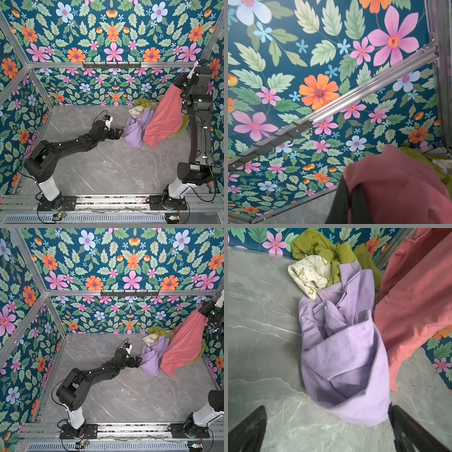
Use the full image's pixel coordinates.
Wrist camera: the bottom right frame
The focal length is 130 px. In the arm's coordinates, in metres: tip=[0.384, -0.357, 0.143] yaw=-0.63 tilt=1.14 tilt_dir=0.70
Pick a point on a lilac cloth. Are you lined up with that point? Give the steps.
Lilac cloth: pixel (342, 354)
Going straight down, the gripper lands at: (290, 424)
Offset right in the picture ≈ 0.046 m
Offset up in the picture ≈ 0.083 m
Picture right, in the arm's axes = (cos(yaw), sin(yaw)) = (cos(-0.63), sin(-0.63)) = (0.808, -0.589)
Picture up, in the arm's axes = (-sin(yaw), cos(yaw)) = (0.589, 0.808)
Move = offset right * picture right + offset up * picture up = 0.046 * (0.808, -0.589) + 0.083 * (0.589, 0.808) = (0.086, 0.040) m
Target = tip + move = (0.384, -0.357) + (0.086, 0.040) = (0.470, -0.317) m
Distance to move = sqrt(0.086^2 + 0.040^2) = 0.095 m
Lined up (within 0.02 m)? 0.095 >= 0.02, so no
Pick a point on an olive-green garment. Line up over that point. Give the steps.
Olive-green garment: pixel (322, 247)
Going straight down, the gripper lands at: (290, 424)
Offset right in the picture ≈ 0.003 m
Offset up in the picture ≈ 0.405 m
Picture right, in the arm's axes = (cos(yaw), sin(yaw)) = (cos(-0.63), sin(-0.63)) = (0.808, -0.589)
Picture up, in the arm's axes = (-sin(yaw), cos(yaw)) = (0.589, 0.808)
Move = offset right * picture right + offset up * picture up = 0.003 * (0.808, -0.589) + 0.405 * (0.589, 0.808) = (0.241, 0.325) m
Target = tip + move = (0.384, -0.357) + (0.241, 0.325) = (0.625, -0.032) m
Distance to move = sqrt(0.241^2 + 0.325^2) = 0.405 m
Lined up to begin with (within 0.02 m)? 0.405 >= 0.02, so no
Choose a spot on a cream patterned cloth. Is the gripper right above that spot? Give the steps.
Cream patterned cloth: pixel (311, 274)
Going straight down, the gripper lands at: (290, 424)
Offset right in the picture ≈ -0.016 m (as if seen from straight overhead; perspective puts the point's pixel right of the landing spot)
Offset up in the picture ≈ 0.271 m
Picture right, in the arm's axes = (cos(yaw), sin(yaw)) = (cos(-0.63), sin(-0.63)) = (0.808, -0.589)
Picture up, in the arm's axes = (-sin(yaw), cos(yaw)) = (0.589, 0.808)
Move = offset right * picture right + offset up * picture up = -0.016 * (0.808, -0.589) + 0.271 * (0.589, 0.808) = (0.147, 0.228) m
Target = tip + move = (0.384, -0.357) + (0.147, 0.228) = (0.531, -0.129) m
Distance to move = sqrt(0.147^2 + 0.228^2) = 0.271 m
Lined up (within 0.02 m)? 0.271 >= 0.02, so no
